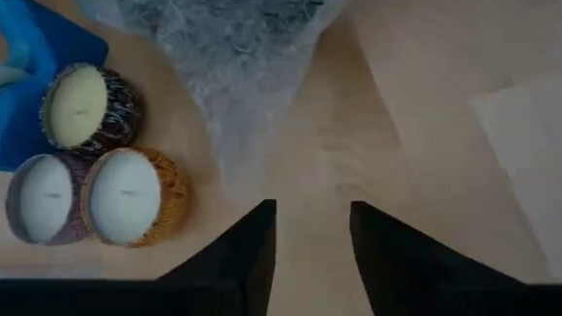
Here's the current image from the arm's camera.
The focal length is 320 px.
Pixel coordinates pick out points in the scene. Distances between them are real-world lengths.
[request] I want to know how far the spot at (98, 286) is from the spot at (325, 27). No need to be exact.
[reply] 0.20 m
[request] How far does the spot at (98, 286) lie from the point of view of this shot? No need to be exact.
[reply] 0.03 m
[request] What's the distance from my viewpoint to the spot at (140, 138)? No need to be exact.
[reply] 0.23 m
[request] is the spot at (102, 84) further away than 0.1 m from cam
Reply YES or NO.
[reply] YES
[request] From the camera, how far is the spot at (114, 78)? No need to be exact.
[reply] 0.21 m
